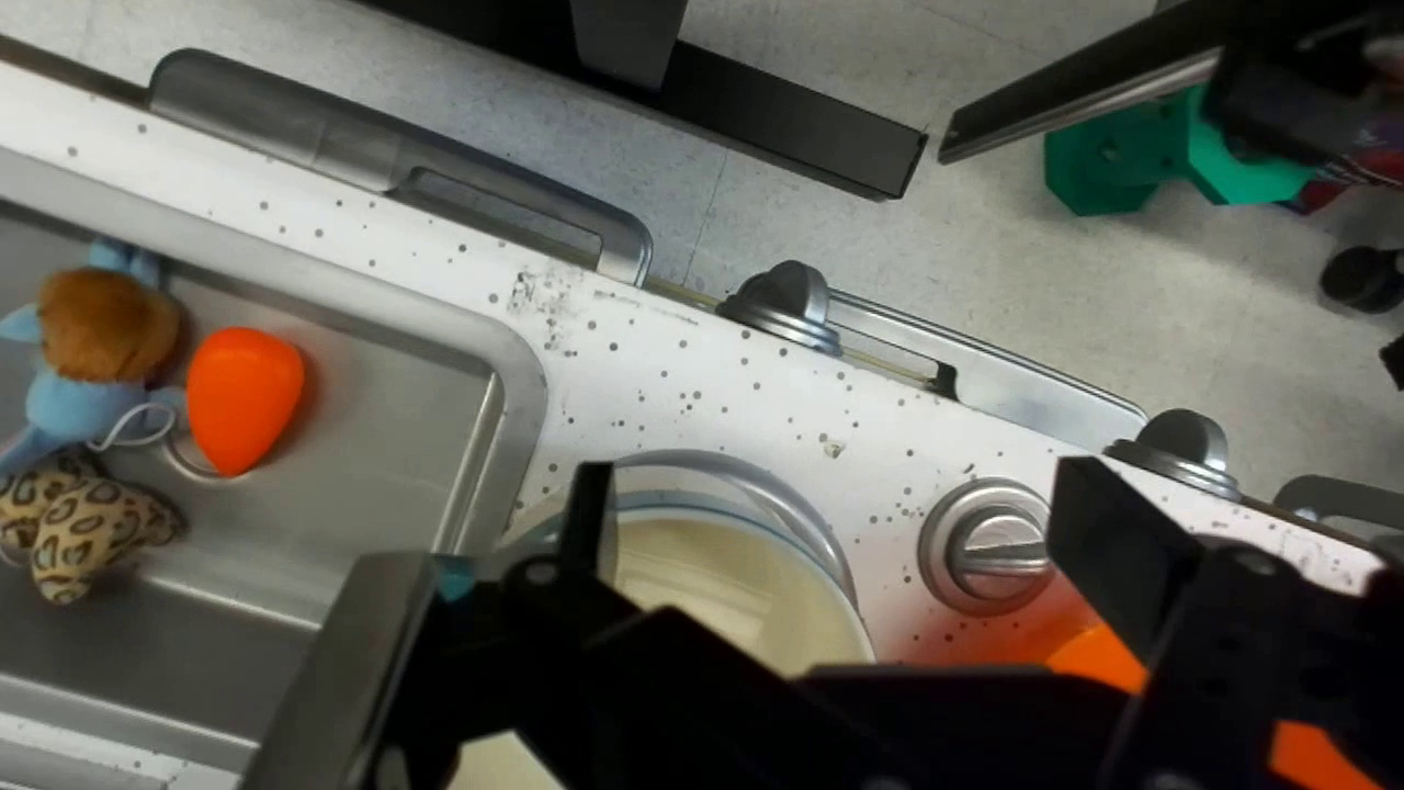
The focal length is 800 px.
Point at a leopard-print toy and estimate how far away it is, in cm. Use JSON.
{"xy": [80, 519], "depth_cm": 30.1}
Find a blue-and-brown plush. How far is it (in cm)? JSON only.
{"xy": [100, 322], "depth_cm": 29.2}
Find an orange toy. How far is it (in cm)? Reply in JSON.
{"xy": [246, 365], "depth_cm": 31.0}
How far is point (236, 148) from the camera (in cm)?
25.7
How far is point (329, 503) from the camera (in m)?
0.35
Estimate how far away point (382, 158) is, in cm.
38.2
